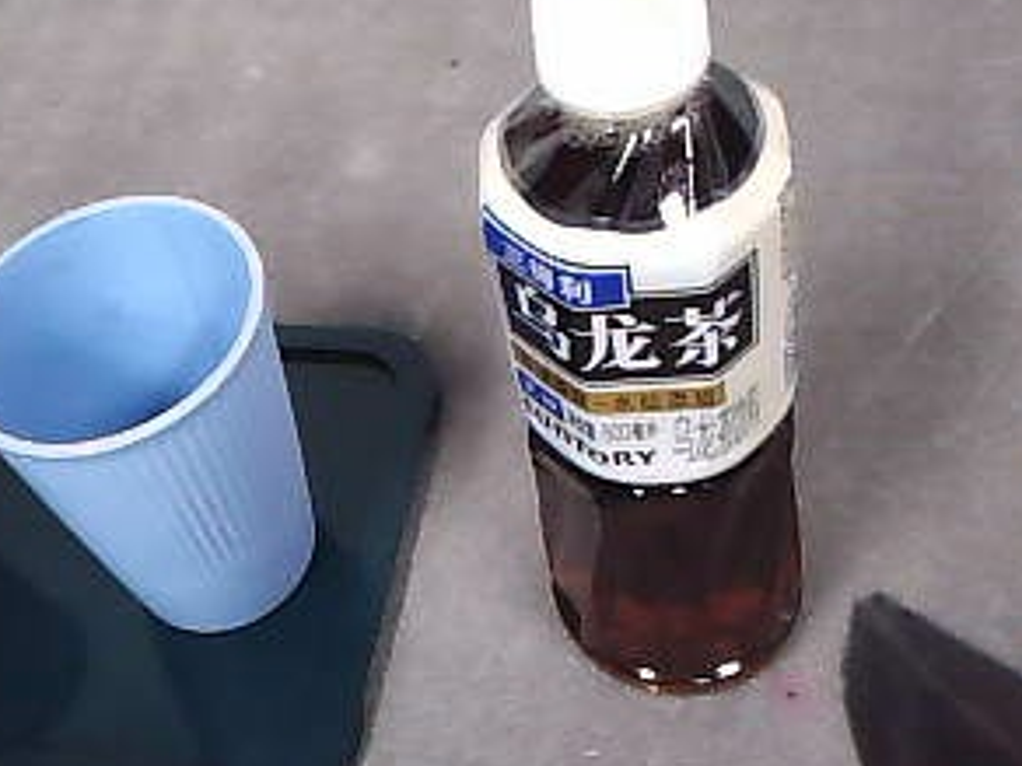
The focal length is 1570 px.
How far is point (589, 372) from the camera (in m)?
0.307
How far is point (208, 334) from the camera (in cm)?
42.5
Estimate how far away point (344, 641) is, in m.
0.426
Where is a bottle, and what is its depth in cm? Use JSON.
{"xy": [638, 173], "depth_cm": 28.0}
